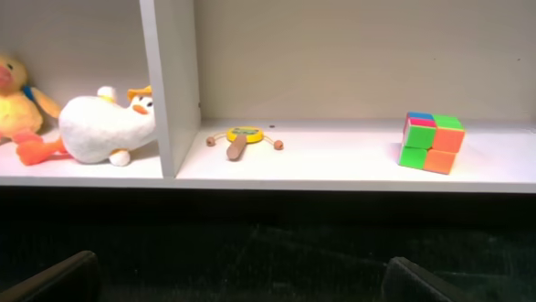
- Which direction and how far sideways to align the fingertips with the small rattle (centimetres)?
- left: 0.5cm
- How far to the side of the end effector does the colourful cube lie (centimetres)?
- right: 19.6cm
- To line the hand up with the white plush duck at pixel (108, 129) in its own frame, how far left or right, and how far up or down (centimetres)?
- left: 15.7cm, down: 4.8cm
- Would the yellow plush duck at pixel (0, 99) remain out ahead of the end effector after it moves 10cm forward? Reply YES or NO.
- YES
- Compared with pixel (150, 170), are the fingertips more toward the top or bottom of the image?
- bottom
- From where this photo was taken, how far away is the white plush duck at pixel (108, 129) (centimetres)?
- approx. 33.8cm
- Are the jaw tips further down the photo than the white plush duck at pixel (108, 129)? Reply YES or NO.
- YES
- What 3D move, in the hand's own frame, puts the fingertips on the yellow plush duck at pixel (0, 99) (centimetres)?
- left: 31.4cm, down: 2.9cm, forward: 29.4cm
